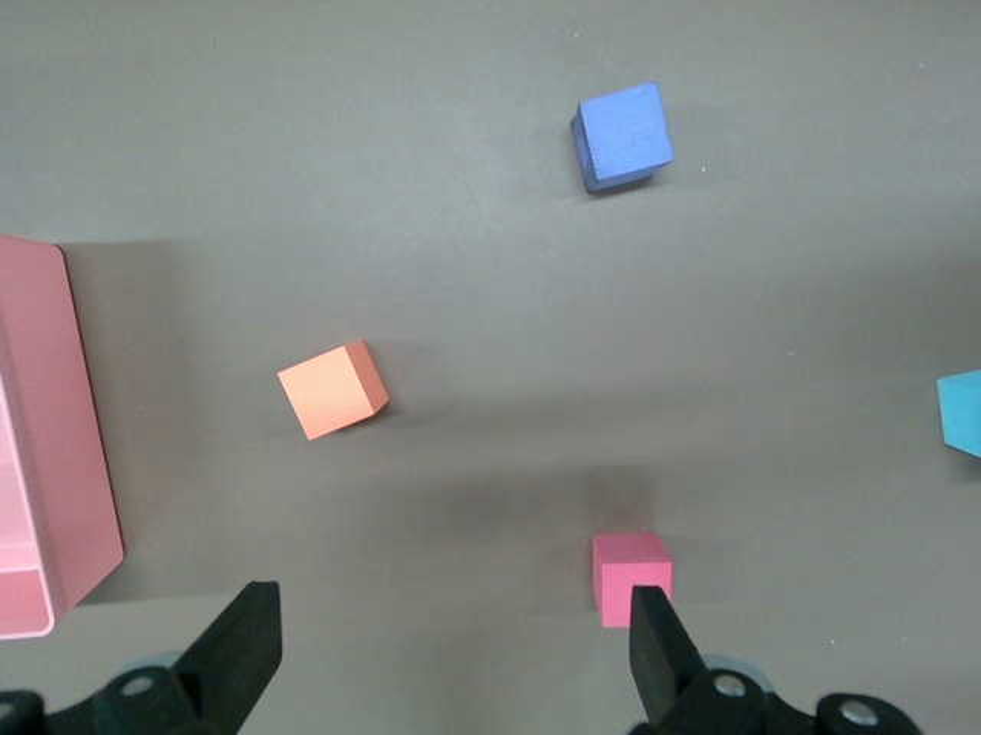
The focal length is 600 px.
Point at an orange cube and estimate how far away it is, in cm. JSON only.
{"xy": [334, 391], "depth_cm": 47.4}
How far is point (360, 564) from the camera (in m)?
0.566
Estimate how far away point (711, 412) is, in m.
0.533
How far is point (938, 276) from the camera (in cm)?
50.9
